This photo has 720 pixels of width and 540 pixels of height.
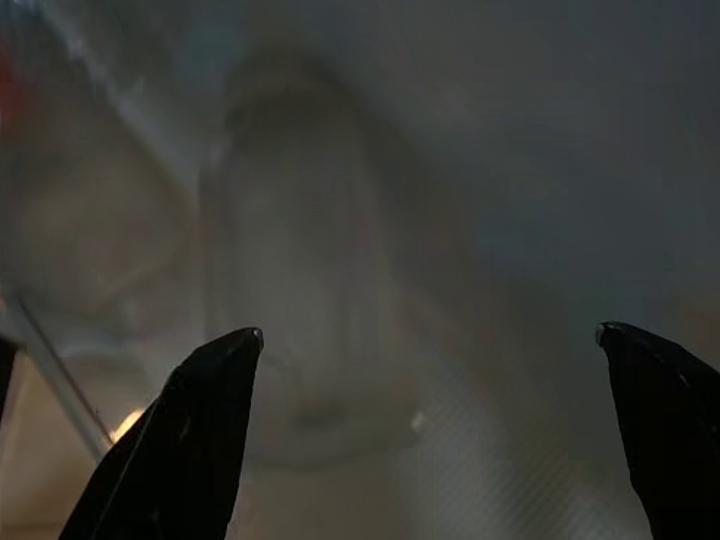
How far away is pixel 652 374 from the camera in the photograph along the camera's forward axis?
0.091m

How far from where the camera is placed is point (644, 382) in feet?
0.308

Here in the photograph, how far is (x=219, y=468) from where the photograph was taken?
0.088 metres

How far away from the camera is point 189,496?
76 millimetres

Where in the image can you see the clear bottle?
[289, 278]

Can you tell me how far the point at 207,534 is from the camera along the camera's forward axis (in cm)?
8.4

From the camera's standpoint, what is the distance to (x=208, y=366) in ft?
0.317

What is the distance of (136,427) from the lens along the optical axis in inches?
3.30

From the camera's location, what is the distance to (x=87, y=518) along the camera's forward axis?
7.0 centimetres
